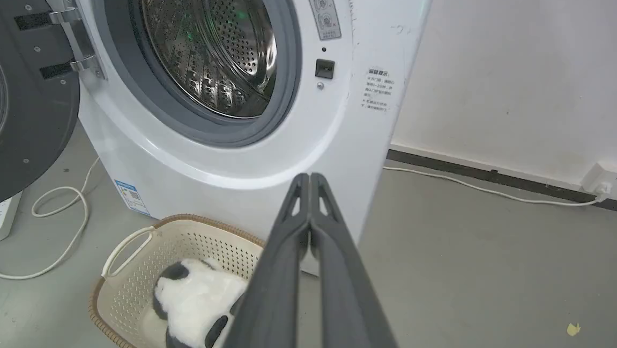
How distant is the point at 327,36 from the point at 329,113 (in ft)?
0.308

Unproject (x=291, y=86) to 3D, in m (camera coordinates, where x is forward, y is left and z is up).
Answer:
(0.346, 0.023, 0.117)

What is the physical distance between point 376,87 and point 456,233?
24.13 inches

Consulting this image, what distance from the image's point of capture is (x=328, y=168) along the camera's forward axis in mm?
386

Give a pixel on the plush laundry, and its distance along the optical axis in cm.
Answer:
(197, 302), 44.2 cm

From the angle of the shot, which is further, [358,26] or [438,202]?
[438,202]

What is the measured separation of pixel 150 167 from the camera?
0.541m

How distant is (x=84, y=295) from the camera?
55.9cm

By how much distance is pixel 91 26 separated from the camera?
0.392 m

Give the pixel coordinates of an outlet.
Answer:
(607, 176)

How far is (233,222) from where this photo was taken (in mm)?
560

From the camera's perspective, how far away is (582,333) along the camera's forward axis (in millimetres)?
549

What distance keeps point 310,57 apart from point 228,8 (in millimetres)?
476

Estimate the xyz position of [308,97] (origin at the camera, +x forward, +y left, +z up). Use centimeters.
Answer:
(35.0, 0.0, 10.3)

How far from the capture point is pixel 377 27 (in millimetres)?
258

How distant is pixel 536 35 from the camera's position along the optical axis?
0.624 m

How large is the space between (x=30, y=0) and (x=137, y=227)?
21.19 inches

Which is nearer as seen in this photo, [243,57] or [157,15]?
[157,15]

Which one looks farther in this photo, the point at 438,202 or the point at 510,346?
the point at 438,202

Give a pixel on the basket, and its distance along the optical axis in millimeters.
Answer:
[123, 296], 474 millimeters
